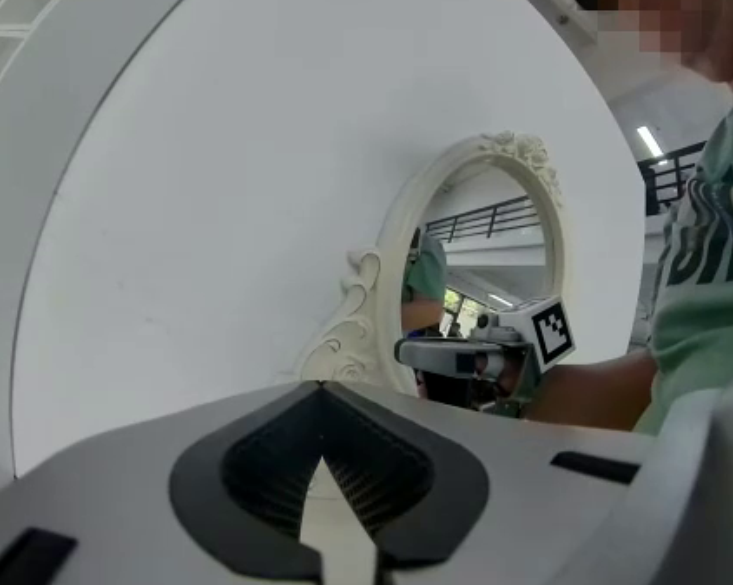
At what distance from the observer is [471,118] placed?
1.859 ft

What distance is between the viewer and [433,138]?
53.8 cm

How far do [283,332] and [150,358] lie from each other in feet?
0.915

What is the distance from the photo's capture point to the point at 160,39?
0.324 m

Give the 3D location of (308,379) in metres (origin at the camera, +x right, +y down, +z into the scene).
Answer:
(-0.103, 0.161, 0.467)

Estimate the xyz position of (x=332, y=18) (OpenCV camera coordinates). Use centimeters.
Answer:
(-6.0, -67.8, 44.0)

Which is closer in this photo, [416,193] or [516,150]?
[416,193]

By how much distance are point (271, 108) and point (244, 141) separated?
3.74 inches

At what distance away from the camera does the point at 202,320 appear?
0.439 m

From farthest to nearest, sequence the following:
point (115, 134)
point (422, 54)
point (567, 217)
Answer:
point (567, 217) > point (422, 54) > point (115, 134)

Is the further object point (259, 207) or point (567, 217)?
point (567, 217)

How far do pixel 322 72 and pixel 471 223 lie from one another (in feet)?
1.648

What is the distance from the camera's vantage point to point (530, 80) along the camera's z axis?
62.9 centimetres

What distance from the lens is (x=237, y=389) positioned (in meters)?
0.468

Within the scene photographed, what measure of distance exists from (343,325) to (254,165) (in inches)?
13.84

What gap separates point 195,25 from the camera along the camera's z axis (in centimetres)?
34.4

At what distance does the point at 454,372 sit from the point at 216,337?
1.359 ft

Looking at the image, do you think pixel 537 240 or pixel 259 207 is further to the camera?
pixel 537 240

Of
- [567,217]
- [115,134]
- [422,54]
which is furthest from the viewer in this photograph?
[567,217]

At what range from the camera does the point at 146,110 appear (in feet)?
1.151

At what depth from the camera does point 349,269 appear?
504 millimetres

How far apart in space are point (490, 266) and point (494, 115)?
1.340ft

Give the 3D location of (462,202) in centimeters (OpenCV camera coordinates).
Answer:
(23.4, -20.8, 59.1)
